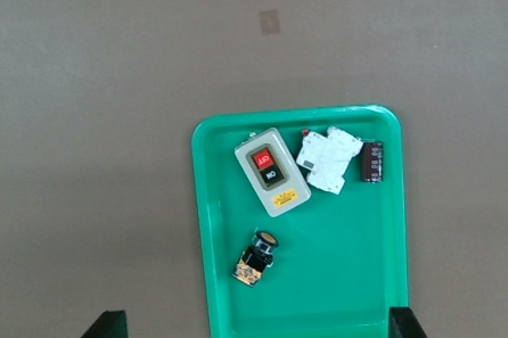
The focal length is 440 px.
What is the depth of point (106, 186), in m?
0.585
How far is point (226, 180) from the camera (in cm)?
58.2
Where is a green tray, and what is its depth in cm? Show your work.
Location: (321, 302)
Opposite edges: (202, 240), (404, 225)
Size in pixels = sqrt((404 - 202)**2 + (240 - 225)**2) = 203 px
Physical size ~ 26.2 cm
Depth = focal length * physical size / size in pixels = 440 * 26.2 / 203 = 56.8 cm
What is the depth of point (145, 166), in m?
0.582
